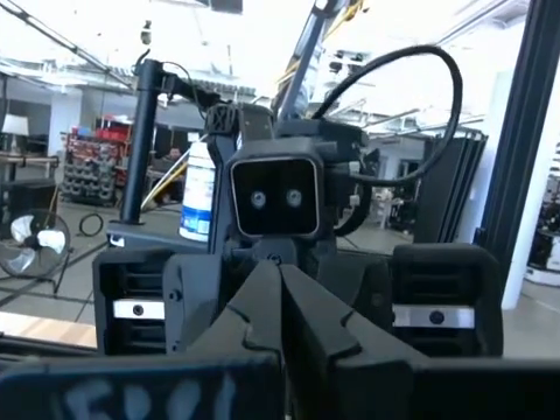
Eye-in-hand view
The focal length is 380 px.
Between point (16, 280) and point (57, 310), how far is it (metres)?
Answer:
0.6 m
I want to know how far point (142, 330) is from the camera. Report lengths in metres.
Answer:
0.2 m
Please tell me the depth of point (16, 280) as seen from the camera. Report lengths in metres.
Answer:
2.7 m
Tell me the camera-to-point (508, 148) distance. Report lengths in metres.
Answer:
0.5 m
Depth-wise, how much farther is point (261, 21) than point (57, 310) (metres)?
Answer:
2.1 m
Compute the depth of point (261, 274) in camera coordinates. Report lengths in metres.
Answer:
0.1 m
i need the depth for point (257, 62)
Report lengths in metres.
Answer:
4.8 m
